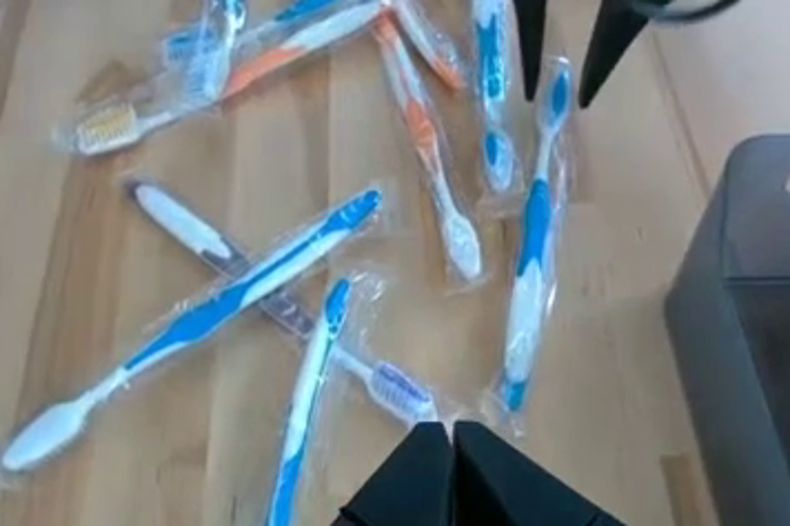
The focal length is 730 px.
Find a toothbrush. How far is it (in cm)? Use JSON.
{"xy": [56, 427], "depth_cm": 26.6}
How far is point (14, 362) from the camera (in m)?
0.291
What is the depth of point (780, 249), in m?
0.318
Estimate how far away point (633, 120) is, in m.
0.376
